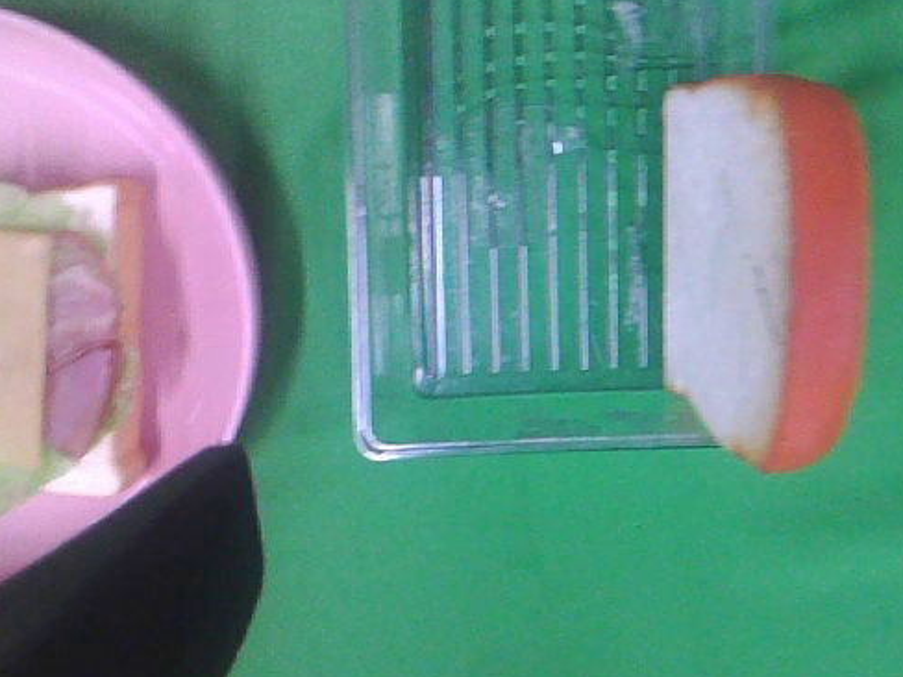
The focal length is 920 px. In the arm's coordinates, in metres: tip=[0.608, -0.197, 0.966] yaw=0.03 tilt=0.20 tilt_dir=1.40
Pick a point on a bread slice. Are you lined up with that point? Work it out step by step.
Bread slice: pixel (766, 158)
Spot straight below the gripper: (550, 236)
Offset right in the picture ≈ 0.049 m
Offset up in the picture ≈ 0.037 m
Picture right, in the arm's axes = (cos(yaw), sin(yaw)) = (cos(0.03), sin(0.03)) = (1.000, 0.030)
Picture up, in the arm's axes = (-sin(yaw), cos(yaw)) = (-0.030, 1.000)
Move = offset right × picture right + offset up × picture up = 0.049 × (1.000, 0.030) + 0.037 × (-0.030, 1.000) = (0.048, 0.038) m
Goal = tip + move = (0.608, -0.197) + (0.048, 0.038) = (0.656, -0.159) m
Length of the move = √(0.048² + 0.038²) = 0.061 m
Lined up (within 0.02 m)? 0.061 ≥ 0.02, so no
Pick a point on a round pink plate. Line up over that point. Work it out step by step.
Round pink plate: pixel (76, 121)
Spot straight below the gripper: (550, 236)
Offset right in the picture ≈ -0.168 m
Offset up in the picture ≈ 0.040 m
Picture right, in the arm's axes = (cos(yaw), sin(yaw)) = (cos(0.03), sin(0.03)) = (1.000, 0.030)
Picture up, in the arm's axes = (-sin(yaw), cos(yaw)) = (-0.030, 1.000)
Move = offset right × picture right + offset up × picture up = -0.168 × (1.000, 0.030) + 0.040 × (-0.030, 1.000) = (-0.169, 0.035) m
Goal = tip + move = (0.608, -0.197) + (-0.169, 0.035) = (0.439, -0.162) m
Length of the move = √((-0.169)² + 0.035²) = 0.173 m
Already lined up (within 0.02 m)? 0.173 ≥ 0.02, so no
